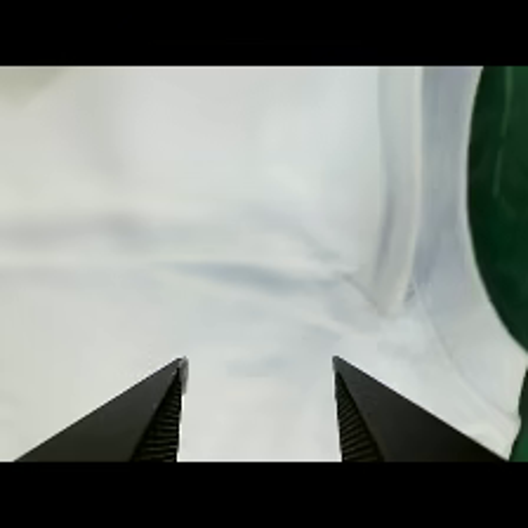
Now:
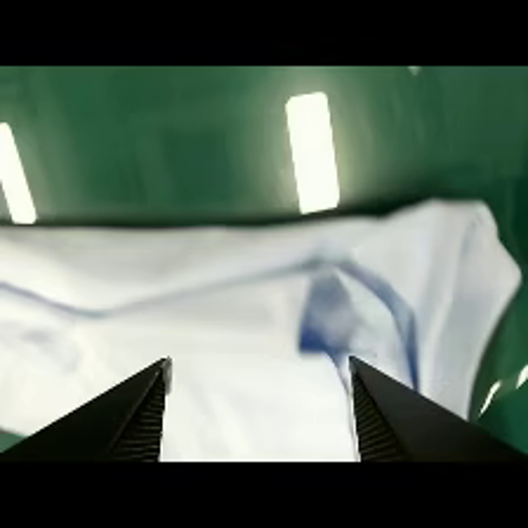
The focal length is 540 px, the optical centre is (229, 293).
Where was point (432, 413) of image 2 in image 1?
on the gripper
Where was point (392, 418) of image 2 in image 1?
on the gripper
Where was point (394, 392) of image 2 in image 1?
on the gripper
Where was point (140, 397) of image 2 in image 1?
on the gripper
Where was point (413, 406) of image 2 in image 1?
on the gripper
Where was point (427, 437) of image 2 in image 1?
on the gripper
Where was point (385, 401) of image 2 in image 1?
on the gripper
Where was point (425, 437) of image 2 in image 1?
on the gripper
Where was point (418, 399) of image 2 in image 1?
on the gripper
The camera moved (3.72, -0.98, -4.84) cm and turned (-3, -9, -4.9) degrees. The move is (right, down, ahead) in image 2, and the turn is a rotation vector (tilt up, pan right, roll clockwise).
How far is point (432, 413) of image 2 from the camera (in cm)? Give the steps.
Same point in image 1: it moves with the camera, so can't triangulate
Estimated depth ~ 13.0 cm
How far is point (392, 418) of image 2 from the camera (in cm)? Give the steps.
Same point in image 1: it moves with the camera, so can't triangulate
Estimated depth ~ 13.9 cm
